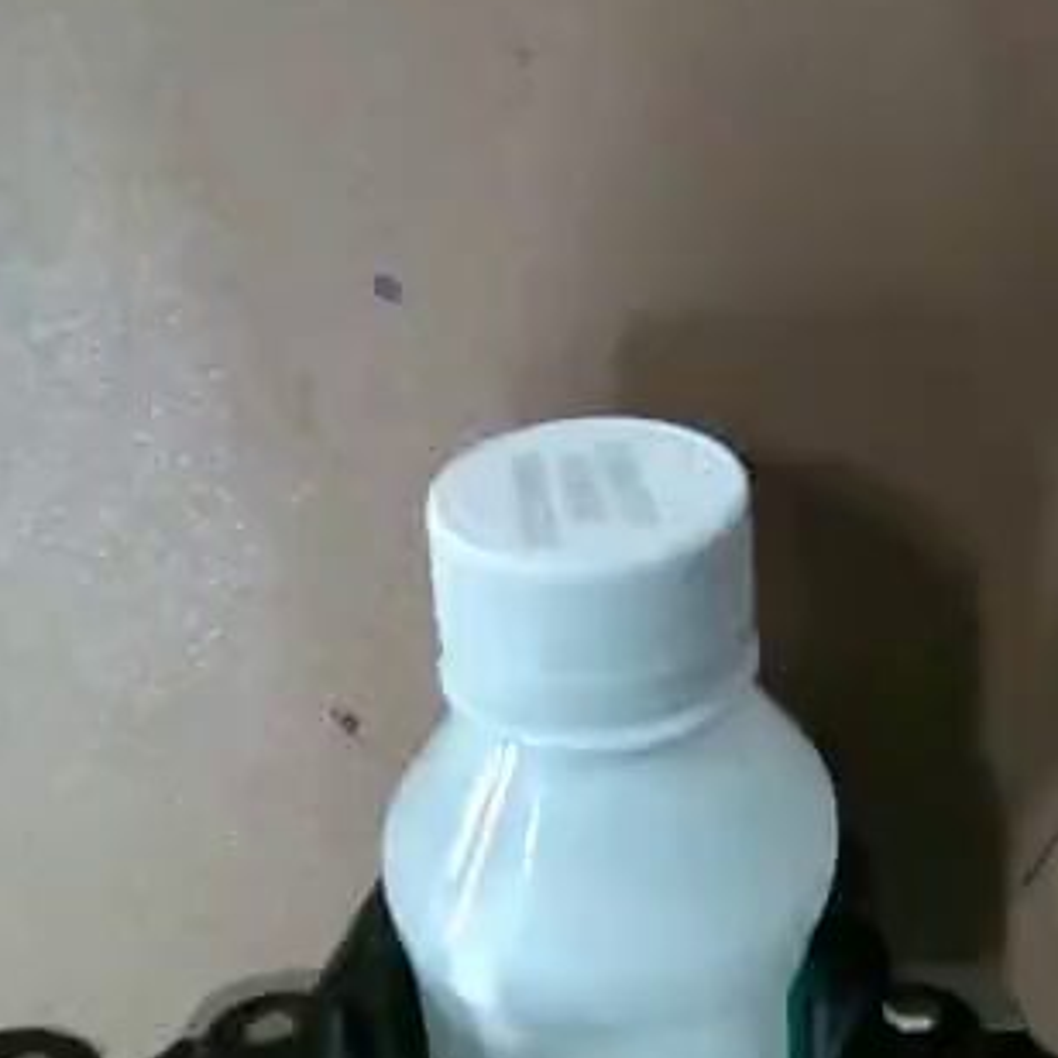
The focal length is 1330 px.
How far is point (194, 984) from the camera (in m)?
0.181
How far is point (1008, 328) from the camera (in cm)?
12.9
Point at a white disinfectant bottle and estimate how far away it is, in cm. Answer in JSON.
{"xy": [609, 833], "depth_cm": 11.3}
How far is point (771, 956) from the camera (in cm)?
11.7
